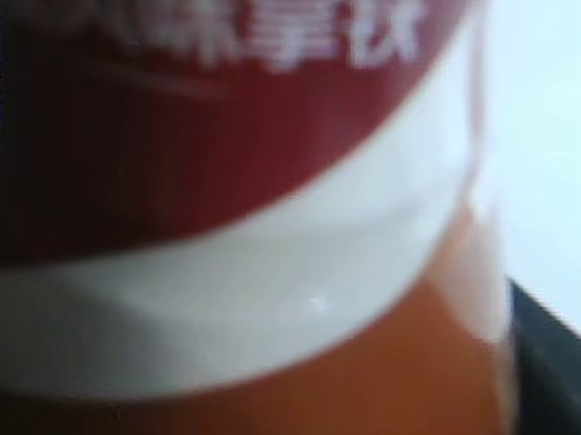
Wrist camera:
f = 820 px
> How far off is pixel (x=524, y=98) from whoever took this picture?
approx. 18.2 inches
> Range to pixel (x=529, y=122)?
approx. 18.2 inches
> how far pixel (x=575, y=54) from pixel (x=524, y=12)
approx. 1.4 inches
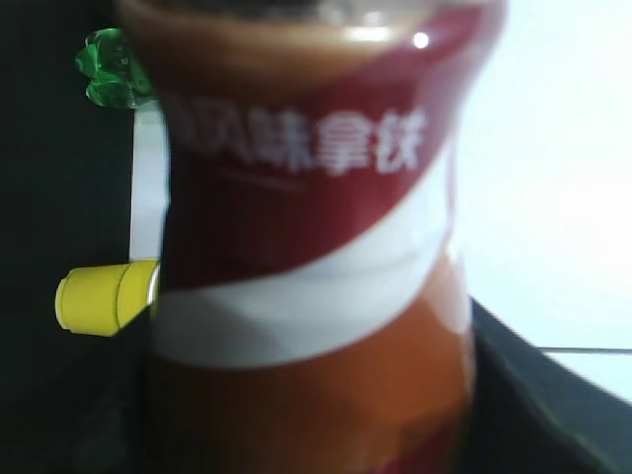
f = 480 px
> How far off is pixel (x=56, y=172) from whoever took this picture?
approx. 14.6 inches
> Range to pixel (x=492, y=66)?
approx. 18.0 inches
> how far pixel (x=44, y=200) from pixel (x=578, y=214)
approx. 17.6 inches
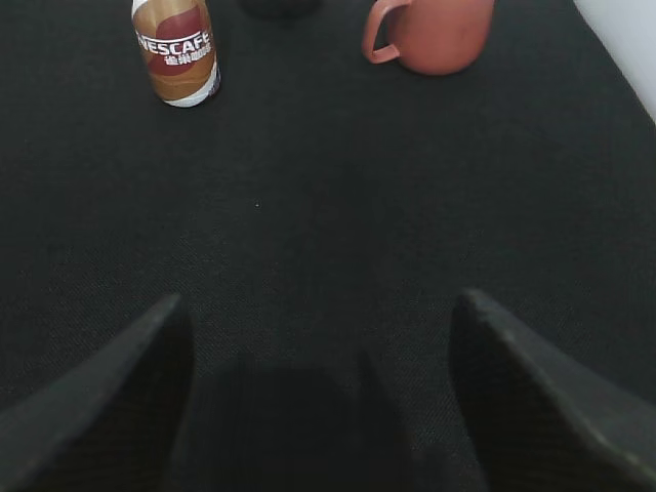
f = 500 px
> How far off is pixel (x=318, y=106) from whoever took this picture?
approx. 14.1 inches
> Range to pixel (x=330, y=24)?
approx. 16.7 inches
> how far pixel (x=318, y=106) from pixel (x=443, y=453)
approx. 9.4 inches
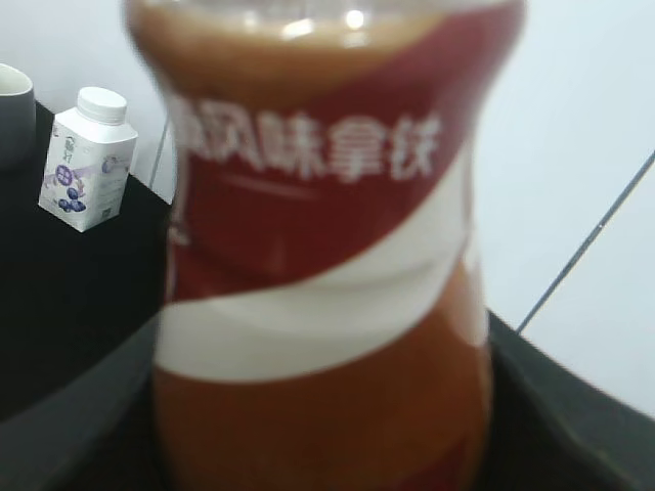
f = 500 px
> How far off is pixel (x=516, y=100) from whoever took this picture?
approx. 15.9 inches
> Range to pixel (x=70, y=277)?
approx. 18.0 inches
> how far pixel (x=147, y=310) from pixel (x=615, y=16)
approx. 17.4 inches
